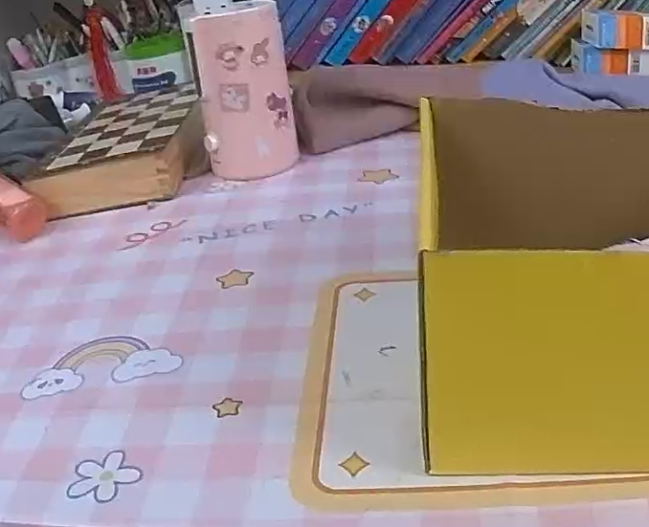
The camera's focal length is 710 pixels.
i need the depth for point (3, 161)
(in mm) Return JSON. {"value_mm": 697}
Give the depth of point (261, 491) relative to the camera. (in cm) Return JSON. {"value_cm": 31.9}
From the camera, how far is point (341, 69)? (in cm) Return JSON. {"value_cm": 77.2}
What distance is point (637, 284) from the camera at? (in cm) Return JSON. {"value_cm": 25.0}
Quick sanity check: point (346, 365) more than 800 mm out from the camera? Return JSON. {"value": false}
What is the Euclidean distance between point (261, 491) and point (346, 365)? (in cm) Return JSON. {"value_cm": 10.0}
